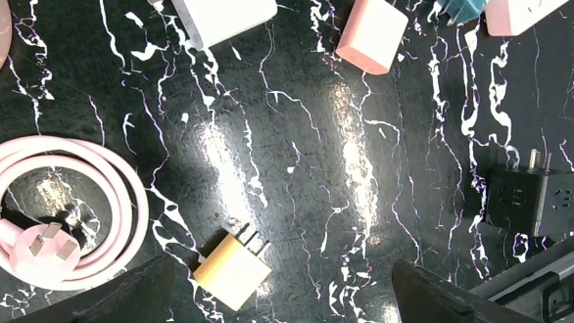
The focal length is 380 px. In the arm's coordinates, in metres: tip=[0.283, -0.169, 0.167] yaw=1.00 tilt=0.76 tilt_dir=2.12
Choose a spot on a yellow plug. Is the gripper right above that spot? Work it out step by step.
Yellow plug: pixel (231, 271)
Spot straight below the gripper: (207, 205)
Error right in the picture: about 0.012 m
Error up in the picture: about -0.046 m
Picture right, in the arm's axes = (cos(yaw), sin(yaw)) = (cos(1.00), sin(1.00)) = (0.540, 0.841)
Picture up, in the arm's axes = (-sin(yaw), cos(yaw)) = (-0.841, 0.540)
Move = error right * picture right + error up * picture up = 0.012 * (0.540, 0.841) + (-0.046) * (-0.841, 0.540) = (0.045, -0.015) m
New position = tip + move = (0.283, -0.169) + (0.045, -0.015) = (0.328, -0.184) m
Length of the move = sqrt(0.045^2 + (-0.015)^2) = 0.047 m
Lined up (within 0.02 m)? 0.047 >= 0.02, so no
